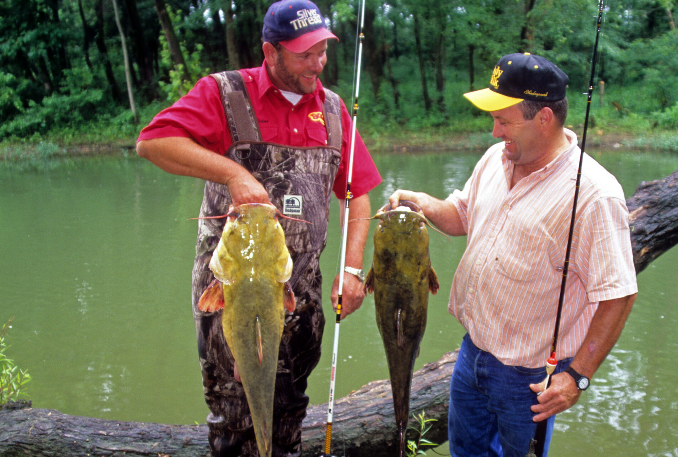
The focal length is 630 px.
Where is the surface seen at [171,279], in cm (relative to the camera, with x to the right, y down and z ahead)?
(-214, 66, 819)

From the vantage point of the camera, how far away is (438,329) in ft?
21.8

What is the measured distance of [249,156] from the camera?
9.00 feet

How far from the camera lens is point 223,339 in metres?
2.71

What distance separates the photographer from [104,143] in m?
24.1

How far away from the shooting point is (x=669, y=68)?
91.5ft

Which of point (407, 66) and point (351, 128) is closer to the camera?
point (351, 128)

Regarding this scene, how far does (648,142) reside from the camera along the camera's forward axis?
2124cm

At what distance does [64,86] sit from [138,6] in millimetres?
5491

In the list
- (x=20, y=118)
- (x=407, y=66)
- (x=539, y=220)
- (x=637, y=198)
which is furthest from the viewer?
(x=407, y=66)

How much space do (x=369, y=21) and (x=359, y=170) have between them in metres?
25.2

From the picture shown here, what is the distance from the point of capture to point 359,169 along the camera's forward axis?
3.13m

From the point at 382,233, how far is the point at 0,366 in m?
4.91

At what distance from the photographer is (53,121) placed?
27.4 metres

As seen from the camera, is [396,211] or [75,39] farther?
[75,39]

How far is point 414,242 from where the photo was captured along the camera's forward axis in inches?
102

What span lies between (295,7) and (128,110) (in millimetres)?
27644

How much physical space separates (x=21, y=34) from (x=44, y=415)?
97.3ft

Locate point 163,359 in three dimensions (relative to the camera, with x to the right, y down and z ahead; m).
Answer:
(-1.67, 1.25, 6.05)

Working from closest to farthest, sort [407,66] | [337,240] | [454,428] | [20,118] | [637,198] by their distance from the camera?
[454,428] < [637,198] < [337,240] < [20,118] < [407,66]

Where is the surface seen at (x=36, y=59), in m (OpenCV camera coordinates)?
(-13.58, -7.59, 29.56)

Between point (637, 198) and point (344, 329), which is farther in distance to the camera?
point (344, 329)

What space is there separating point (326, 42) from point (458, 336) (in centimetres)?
444
